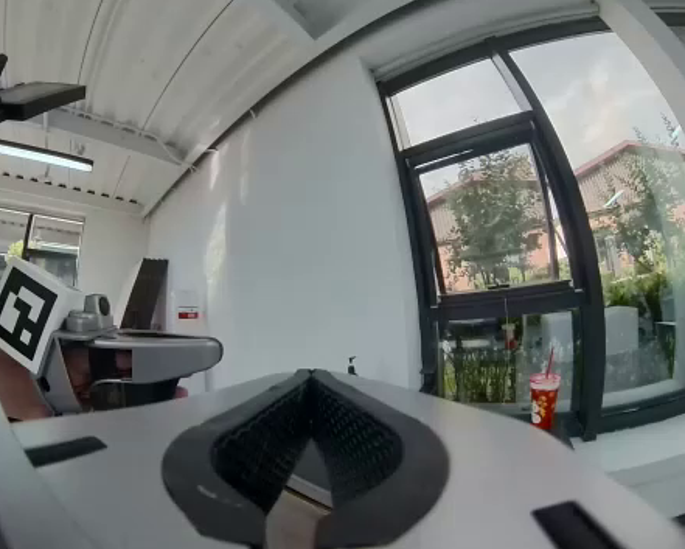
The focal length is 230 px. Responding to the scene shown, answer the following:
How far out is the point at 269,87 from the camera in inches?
53.19

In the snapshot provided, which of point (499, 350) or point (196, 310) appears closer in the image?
point (499, 350)

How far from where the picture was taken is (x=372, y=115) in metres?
1.039

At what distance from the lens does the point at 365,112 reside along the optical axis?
105.9cm

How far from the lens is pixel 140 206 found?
292.5 centimetres

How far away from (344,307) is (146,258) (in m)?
2.533

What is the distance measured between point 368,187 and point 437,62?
1.052 m

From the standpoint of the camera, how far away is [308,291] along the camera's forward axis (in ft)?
3.915

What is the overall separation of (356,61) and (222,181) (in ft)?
4.592

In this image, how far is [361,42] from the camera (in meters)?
1.077

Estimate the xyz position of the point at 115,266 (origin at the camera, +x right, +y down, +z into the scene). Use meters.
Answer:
(-3.329, -0.061, 2.534)

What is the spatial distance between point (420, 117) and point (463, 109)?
10.54 inches

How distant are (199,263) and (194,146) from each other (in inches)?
45.50

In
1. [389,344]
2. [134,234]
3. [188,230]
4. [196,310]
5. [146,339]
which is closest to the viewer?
[146,339]

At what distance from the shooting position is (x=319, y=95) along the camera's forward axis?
123.1 centimetres

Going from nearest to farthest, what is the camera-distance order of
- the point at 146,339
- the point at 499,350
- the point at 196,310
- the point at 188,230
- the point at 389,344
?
the point at 146,339
the point at 389,344
the point at 499,350
the point at 196,310
the point at 188,230

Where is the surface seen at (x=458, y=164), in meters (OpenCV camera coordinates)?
(0.645, -0.584, 1.148)

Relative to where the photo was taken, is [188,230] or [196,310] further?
[188,230]

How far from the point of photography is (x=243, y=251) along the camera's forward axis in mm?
1518

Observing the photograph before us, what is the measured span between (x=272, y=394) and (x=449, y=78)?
71.68 inches

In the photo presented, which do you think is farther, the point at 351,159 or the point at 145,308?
the point at 145,308

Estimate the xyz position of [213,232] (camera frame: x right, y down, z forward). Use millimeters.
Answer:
(-1085, -349, 1772)

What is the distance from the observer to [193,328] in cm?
171.7
